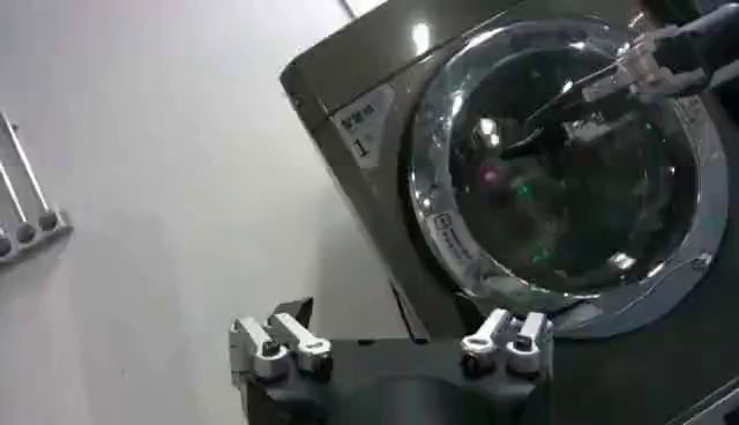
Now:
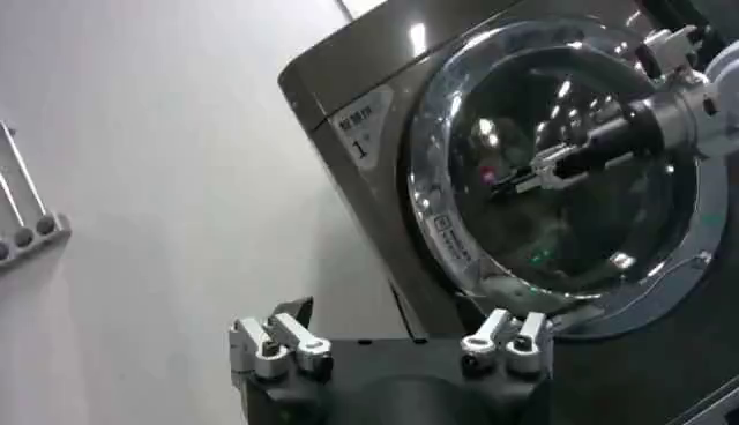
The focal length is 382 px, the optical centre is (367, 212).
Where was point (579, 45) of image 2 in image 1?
[581, 45]
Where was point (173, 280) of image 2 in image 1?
[174, 277]
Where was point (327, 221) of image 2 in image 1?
[328, 220]
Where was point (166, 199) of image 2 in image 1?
[168, 196]
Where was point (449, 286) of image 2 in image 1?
[450, 286]
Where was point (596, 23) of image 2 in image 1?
[599, 24]
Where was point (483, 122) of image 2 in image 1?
[484, 122]
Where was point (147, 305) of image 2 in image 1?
[148, 302]
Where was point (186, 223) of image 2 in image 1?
[187, 221]
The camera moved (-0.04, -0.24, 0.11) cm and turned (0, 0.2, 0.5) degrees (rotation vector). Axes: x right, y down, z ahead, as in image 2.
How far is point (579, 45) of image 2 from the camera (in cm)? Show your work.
In image 1: (581, 45)
Lens distortion: small
With the camera's turn undone = (581, 45) rotated by (0, -0.2, -0.5) degrees = (578, 43)
Shift in y = 43 - 45 = -2 px, too small to triangulate
Depth by eye: about 63.7 cm
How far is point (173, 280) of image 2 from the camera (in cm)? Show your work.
In image 1: (174, 277)
Lens distortion: small
With the camera's turn undone = (174, 277) rotated by (0, -0.2, -0.5) degrees = (173, 279)
Shift in y = 279 - 280 = -1 px, too small to triangulate
Depth by eye: about 146.5 cm
